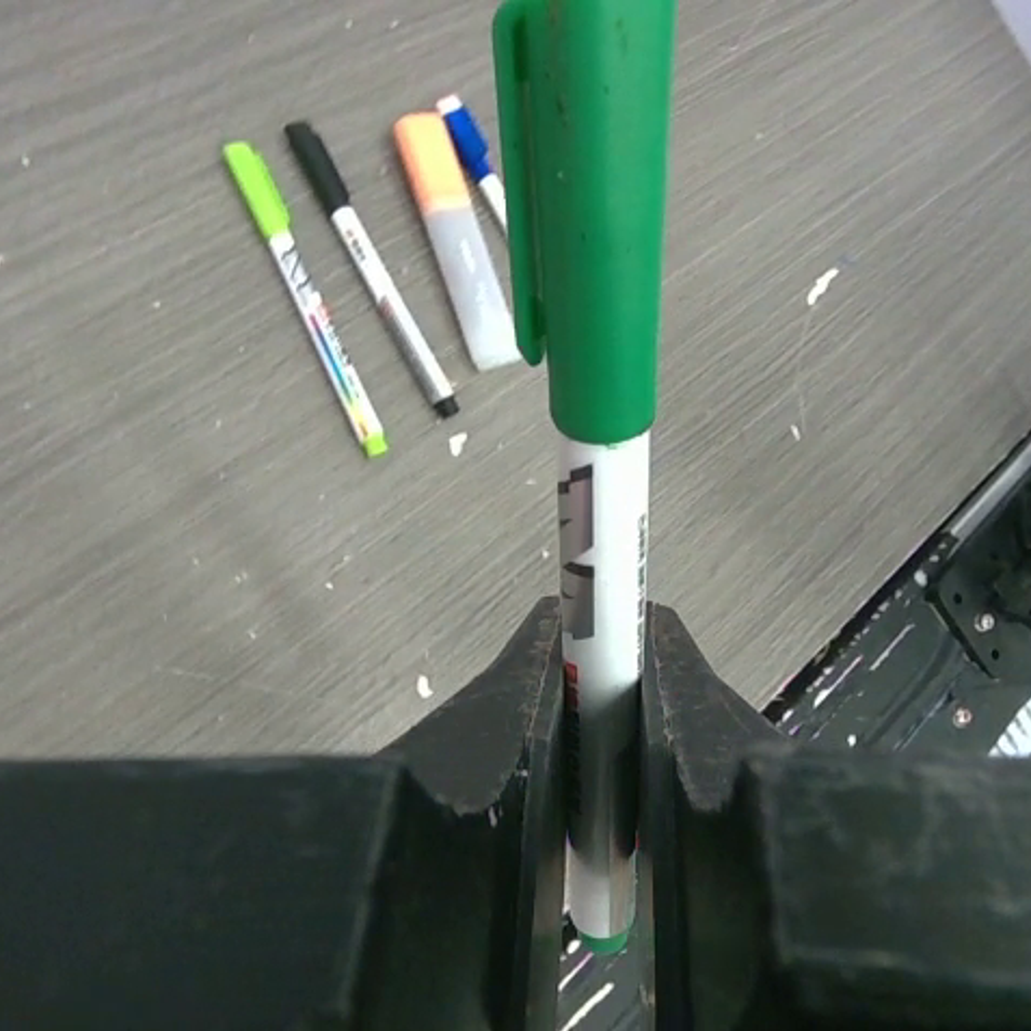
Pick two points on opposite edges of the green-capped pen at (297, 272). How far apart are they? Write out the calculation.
Physical size ≈ 14.2 cm
Edges: (236, 143), (384, 453)
Apparent size = sqrt((384 - 236)^2 + (453 - 143)^2) = 344 px
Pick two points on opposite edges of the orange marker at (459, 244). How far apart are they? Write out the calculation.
Physical size ≈ 11.6 cm
Edges: (414, 115), (501, 364)
Apparent size = sqrt((501 - 414)^2 + (364 - 115)^2) = 264 px
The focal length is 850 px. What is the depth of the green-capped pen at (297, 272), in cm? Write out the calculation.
Distance from the camera = focal length * physical size / apparent size = 850 * 14.2 / 344 = 35.1 cm
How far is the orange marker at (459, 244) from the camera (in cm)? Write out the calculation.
Distance from the camera = focal length * physical size / apparent size = 850 * 11.6 / 264 = 37.3 cm
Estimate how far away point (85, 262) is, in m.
0.33
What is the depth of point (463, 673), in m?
0.36
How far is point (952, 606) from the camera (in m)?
0.47
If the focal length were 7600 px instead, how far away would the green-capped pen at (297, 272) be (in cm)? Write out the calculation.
Distance from the camera = focal length * physical size / apparent size = 7600 * 14.2 / 344 = 313.7 cm
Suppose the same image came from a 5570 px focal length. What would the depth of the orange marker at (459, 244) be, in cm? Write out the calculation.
Distance from the camera = focal length * physical size / apparent size = 5570 * 11.6 / 264 = 244.7 cm
